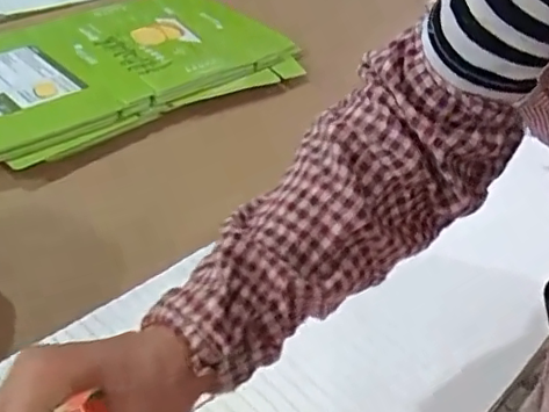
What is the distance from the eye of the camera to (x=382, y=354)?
57.0 centimetres

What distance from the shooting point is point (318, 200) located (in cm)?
38.1

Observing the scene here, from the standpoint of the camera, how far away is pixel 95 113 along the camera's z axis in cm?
86.1

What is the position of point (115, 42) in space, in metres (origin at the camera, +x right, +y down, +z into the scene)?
(-0.242, -0.251, 1.017)

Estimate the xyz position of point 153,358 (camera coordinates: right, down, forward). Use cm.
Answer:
(-5.7, 7.2, 32.9)

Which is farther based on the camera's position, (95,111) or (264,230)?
(95,111)

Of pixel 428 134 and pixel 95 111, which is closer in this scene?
pixel 428 134

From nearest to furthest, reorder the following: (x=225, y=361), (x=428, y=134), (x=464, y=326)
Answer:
(x=225, y=361)
(x=428, y=134)
(x=464, y=326)

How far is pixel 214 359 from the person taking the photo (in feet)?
1.116

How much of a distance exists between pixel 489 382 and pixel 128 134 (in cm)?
55.3

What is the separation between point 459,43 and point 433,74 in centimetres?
2.8

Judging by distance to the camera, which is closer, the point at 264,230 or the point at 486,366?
the point at 264,230

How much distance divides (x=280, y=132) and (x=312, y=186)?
5.387ft

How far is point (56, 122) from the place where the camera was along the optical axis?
0.823m

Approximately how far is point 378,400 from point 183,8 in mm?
807

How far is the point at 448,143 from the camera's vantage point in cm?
38.2

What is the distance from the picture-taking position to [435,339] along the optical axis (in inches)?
23.49

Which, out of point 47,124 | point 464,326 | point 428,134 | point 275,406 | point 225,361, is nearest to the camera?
point 225,361

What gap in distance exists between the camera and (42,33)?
3.415 ft

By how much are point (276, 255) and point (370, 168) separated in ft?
0.258

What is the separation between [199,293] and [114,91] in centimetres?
59.9

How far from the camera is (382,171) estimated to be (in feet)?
1.282

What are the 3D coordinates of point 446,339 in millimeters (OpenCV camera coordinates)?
(153, 118, 596)
